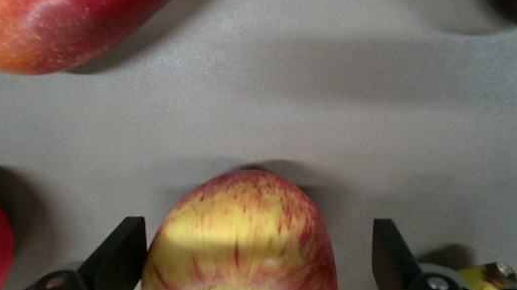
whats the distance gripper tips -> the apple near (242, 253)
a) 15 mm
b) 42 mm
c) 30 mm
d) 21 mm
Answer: b
